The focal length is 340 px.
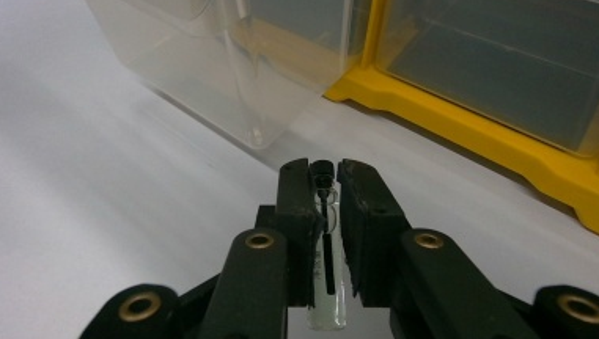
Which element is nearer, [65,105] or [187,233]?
[187,233]

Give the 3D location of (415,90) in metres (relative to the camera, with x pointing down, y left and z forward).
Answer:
(-0.043, -0.063, 0.184)

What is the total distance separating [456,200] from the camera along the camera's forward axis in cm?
17.3

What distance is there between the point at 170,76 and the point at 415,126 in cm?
13.8

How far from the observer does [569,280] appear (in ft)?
0.488

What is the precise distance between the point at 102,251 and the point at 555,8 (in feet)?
0.694

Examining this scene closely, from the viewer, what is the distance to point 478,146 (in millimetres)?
174

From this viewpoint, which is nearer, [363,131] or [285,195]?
[285,195]

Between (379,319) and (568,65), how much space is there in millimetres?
125

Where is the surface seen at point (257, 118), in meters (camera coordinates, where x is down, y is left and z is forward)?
(-0.021, 0.018, 0.143)

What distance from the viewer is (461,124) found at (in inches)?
6.77

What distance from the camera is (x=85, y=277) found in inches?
5.93

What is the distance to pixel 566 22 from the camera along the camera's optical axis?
125 millimetres

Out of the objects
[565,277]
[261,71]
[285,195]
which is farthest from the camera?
[565,277]

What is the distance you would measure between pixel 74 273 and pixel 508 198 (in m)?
0.210

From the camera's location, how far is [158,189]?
178mm

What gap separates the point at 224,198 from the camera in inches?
6.87

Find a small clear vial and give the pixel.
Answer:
[326,294]
